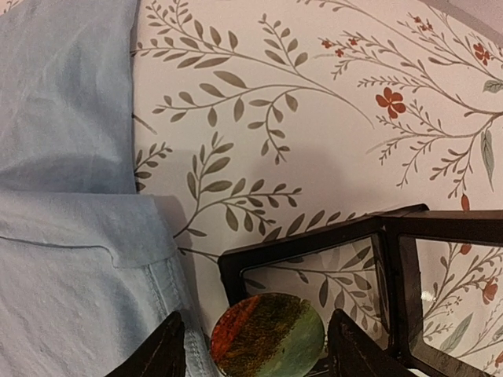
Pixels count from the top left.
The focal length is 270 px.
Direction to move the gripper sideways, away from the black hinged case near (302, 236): left.
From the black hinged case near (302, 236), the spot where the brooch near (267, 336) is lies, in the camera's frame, 1.4 cm to the left, 3.5 cm down and 1.2 cm back.
